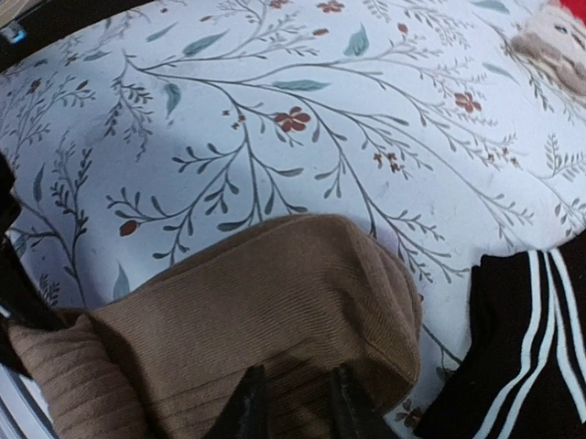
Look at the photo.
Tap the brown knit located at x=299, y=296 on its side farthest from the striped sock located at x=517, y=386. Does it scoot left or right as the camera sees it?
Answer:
Right
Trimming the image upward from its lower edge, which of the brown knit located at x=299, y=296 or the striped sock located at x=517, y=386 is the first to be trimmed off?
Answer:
The striped sock
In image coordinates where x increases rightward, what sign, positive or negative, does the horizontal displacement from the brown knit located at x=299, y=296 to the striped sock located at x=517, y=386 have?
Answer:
Positive
